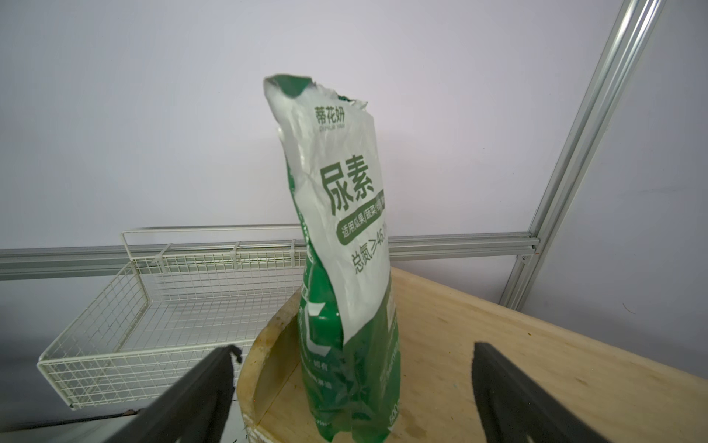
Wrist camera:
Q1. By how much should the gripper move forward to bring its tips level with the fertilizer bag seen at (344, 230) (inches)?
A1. 1.6 inches

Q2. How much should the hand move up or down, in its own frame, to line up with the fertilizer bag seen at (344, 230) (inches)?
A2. Up 1.1 inches

